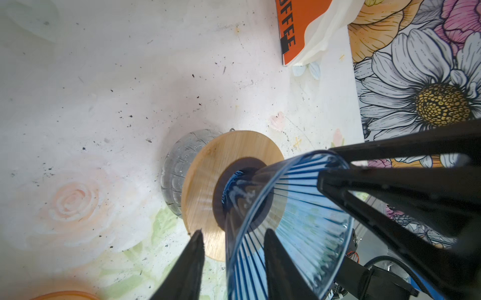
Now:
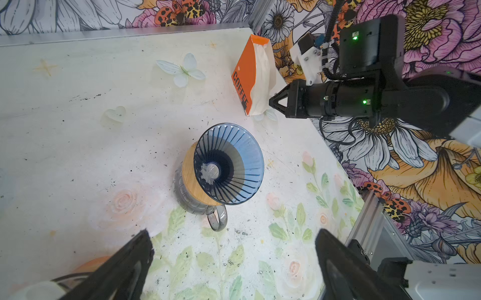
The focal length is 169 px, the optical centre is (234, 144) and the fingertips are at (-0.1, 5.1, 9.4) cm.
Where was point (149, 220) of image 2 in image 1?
[122, 227]
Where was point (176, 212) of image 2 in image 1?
[165, 213]
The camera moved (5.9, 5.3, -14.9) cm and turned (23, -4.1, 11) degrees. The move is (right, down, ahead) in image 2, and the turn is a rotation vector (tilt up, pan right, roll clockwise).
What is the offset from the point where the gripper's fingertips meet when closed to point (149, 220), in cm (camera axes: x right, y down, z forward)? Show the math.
Same point in image 1: (122, 227)
Lens distortion: small
Without the rotation = (122, 227) rotated by (-23, 4.1, -11) degrees = (130, 361)
Disparity in y = 361 - 220 = 141 px
Pixels from centre = 361 - 144 = 217 px
Depth = (focal length * move down - pixels from centre * move ahead) / disparity = (169 * 5.3 - 217 * (-14.9)) / 141 = (895.7 - (-3233.3)) / 141 = 4129 / 141 = 29.3 cm
Right of the camera ~ -14.7 cm
Down from the camera ~ 12.4 cm
From the fingertips = (right, down, depth) - fingertips = (-14.7, 12.4, 29.3) - (-0.1, 5.1, 9.4) = (-14.6, 7.3, 19.9) cm
Between the fingers? no
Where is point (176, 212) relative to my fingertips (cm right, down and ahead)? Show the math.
Same point in image 1: (165, 213)
Lens distortion: small
Without the rotation = (165, 213) rotated by (-23, 4.1, -11) degrees = (185, 326)
Disparity in y = 326 - 212 = 114 px
Pixels from centre = 326 - 144 = 182 px
Depth = (focal length * move down - pixels from centre * move ahead) / disparity = (169 * 5.3 - 182 * (-14.9)) / 114 = (895.7 - (-2711.8)) / 114 = 3607.5 / 114 = 31.6 cm
Right of the camera ~ -10.9 cm
Down from the camera ~ 12.0 cm
From the fingertips = (right, down, depth) - fingertips = (-10.9, 12.0, 31.6) - (-0.1, 5.1, 9.4) = (-10.8, 6.9, 22.2) cm
Between the fingers? no
